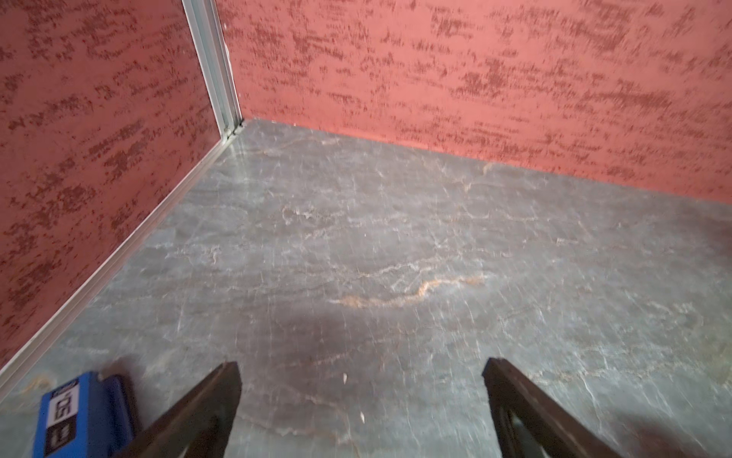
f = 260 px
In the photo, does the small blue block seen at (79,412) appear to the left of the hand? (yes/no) yes
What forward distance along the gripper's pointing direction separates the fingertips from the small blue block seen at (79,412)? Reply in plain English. Projected onto the approach axis, the distance from the fingertips to the small blue block seen at (79,412) comes to 26 millimeters.
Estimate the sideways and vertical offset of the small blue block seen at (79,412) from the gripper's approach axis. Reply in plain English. The sideways and vertical offset from the gripper's axis to the small blue block seen at (79,412) is 166 millimeters to the left and 70 millimeters down.
